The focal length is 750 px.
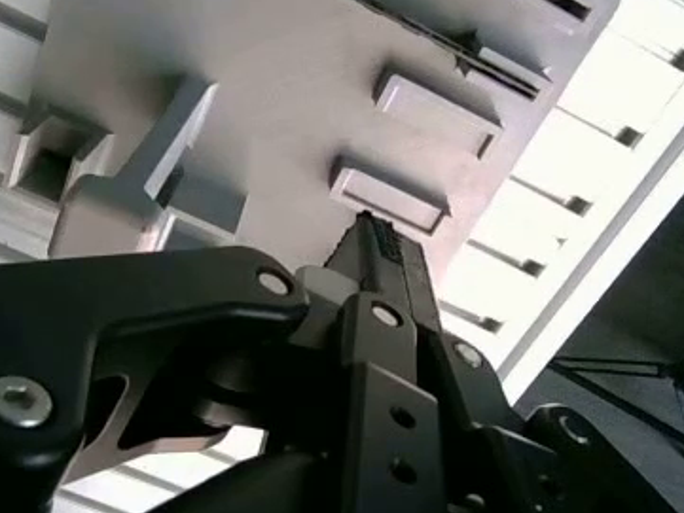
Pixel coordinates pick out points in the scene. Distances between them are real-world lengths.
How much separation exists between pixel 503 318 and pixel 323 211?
119 mm

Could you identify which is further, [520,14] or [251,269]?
[520,14]

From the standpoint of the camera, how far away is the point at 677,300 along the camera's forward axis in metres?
1.32

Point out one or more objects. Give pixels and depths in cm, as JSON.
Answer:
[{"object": "fixture plate", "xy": [196, 16], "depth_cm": 33.1}, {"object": "ram", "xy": [425, 33], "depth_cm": 32.9}]

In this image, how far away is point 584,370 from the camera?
51.91 inches

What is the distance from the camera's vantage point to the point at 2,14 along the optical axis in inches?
13.33

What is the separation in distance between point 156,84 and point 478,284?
0.624 feet

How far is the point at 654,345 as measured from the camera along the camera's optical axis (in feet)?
4.47

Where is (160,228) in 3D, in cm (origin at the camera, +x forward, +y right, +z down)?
(23.2, -5.6, -0.9)

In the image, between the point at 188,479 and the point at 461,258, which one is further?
the point at 188,479

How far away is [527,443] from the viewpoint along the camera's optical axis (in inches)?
4.01

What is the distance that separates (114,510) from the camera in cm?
48.2

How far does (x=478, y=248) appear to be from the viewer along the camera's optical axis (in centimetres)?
39.0

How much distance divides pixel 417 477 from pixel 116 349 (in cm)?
4.0

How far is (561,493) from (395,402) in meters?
0.02

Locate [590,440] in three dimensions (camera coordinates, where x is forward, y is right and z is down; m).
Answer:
(0.119, 0.040, 0.029)

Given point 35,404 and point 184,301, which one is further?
point 184,301

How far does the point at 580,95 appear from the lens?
0.35 m
